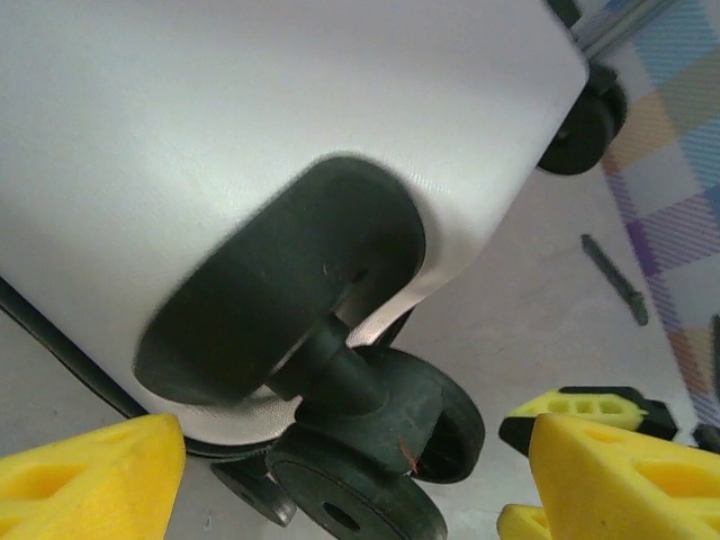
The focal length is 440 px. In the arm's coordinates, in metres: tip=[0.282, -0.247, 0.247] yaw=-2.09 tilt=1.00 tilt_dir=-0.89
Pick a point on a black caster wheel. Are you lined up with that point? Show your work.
Black caster wheel: at (356, 501)
Where the gripper would land if it went straight down: (301, 448)
Error right in the picture ~ 0.014 m
Error up in the picture ~ -0.012 m
Picture right, in the arm's axes = (cos(yaw), sin(yaw)) = (cos(-2.09), sin(-2.09)) = (-0.496, -0.868)
Picture up, in the arm's axes = (-sin(yaw), cos(yaw)) = (0.868, -0.496)
Move = error right * picture right + error up * picture up = 0.014 * (-0.496, -0.868) + (-0.012) * (0.868, -0.496) = (-0.017, -0.006) m
Target = tip + move = (0.282, -0.247) + (-0.017, -0.006) = (0.265, -0.253) m
Distance to move = sqrt((-0.017)**2 + (-0.006)**2) = 0.018 m
Lined up (within 0.02 m)? 0.018 < 0.02, so yes
